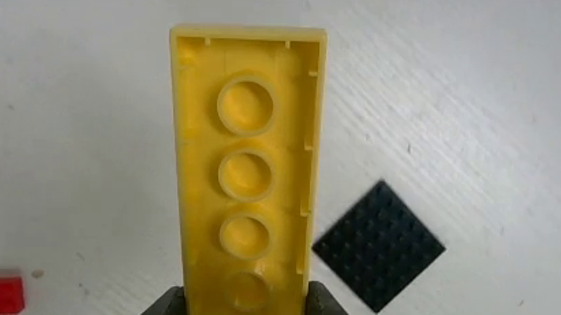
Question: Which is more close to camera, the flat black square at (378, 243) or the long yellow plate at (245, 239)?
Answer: Checking the flat black square at (378, 243) against the long yellow plate at (245, 239), the one with less depth is the long yellow plate.

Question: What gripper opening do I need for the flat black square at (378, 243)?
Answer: The estimated width of the flat black square at (378, 243) is 48 mm.

